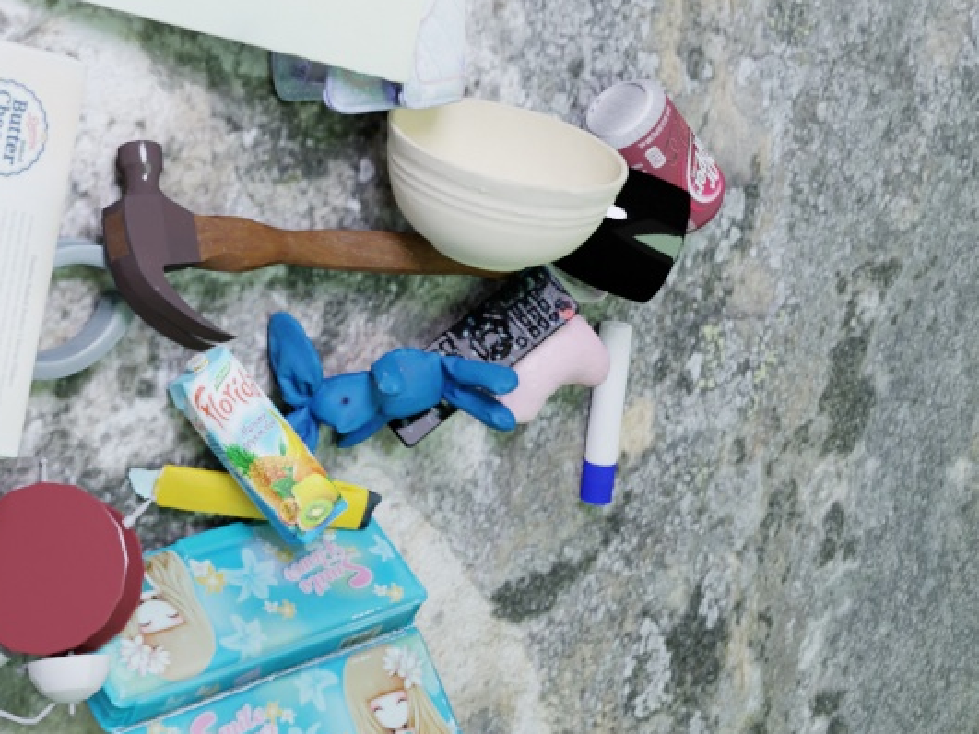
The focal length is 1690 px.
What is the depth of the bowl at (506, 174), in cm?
104.7
